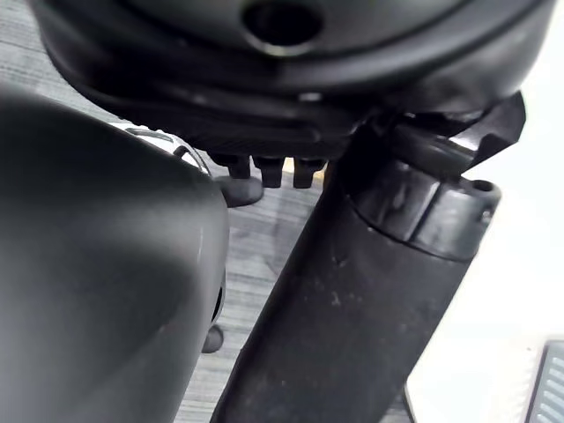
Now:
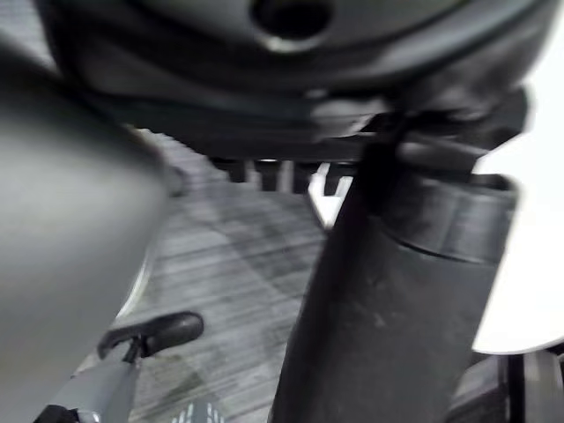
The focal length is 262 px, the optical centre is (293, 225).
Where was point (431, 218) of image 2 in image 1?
moved
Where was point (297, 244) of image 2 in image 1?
hidden
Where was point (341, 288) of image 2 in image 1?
on the gripper
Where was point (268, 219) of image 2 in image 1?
hidden
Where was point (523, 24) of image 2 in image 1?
on the gripper
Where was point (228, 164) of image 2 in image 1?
on the gripper
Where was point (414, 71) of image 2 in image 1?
on the gripper
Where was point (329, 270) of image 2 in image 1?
on the gripper
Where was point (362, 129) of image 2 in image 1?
on the gripper
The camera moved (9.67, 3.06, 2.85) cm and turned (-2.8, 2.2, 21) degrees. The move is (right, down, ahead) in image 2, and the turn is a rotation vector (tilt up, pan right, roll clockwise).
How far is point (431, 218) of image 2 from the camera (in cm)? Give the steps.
Match in image 1: it moved, so can't triangulate
Estimated depth: about 5.7 cm
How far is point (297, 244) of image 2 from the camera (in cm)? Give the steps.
Match in image 1: hidden, so can't triangulate
Estimated depth: about 67.2 cm
